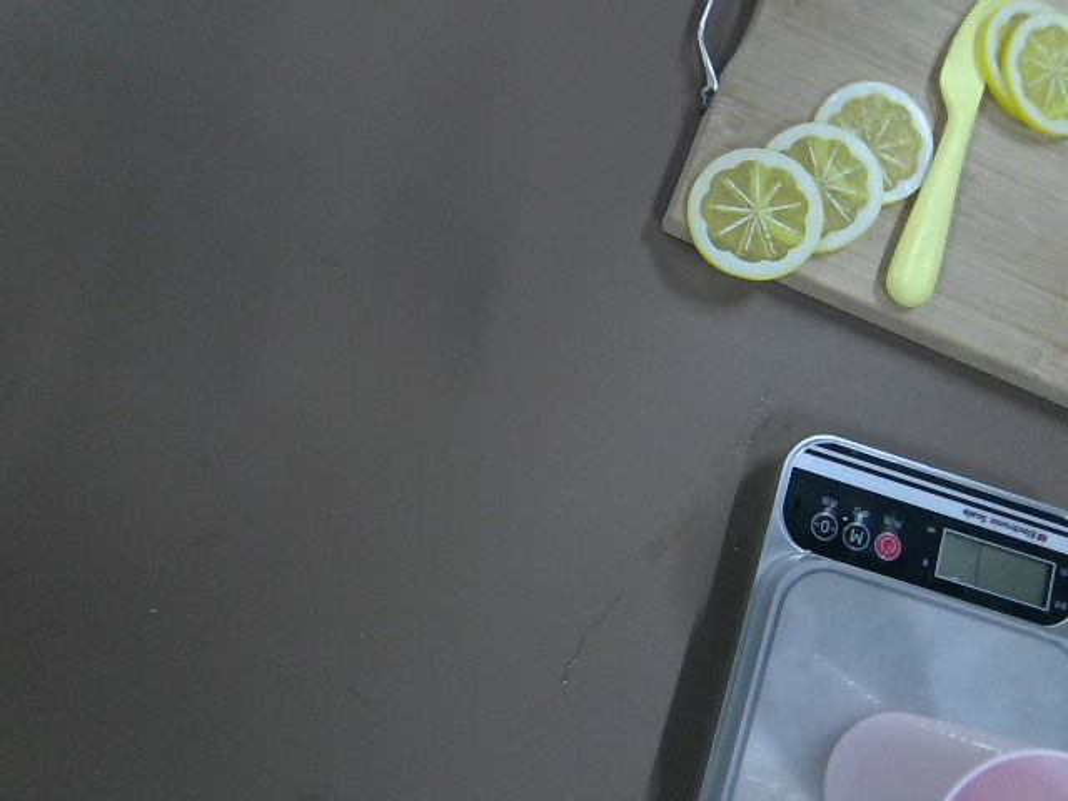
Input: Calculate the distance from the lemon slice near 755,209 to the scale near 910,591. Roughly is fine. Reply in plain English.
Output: Straight-line distance, the lemon slice near 755,209 to the scale near 910,591: 17cm.
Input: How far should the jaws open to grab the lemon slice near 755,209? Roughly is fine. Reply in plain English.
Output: The lemon slice near 755,209 is approximately 6cm in width.
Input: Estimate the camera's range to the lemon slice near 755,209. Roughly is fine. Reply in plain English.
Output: The lemon slice near 755,209 sits 33cm from the camera.
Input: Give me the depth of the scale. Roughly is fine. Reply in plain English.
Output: The scale has a depth from the camera of 31cm.
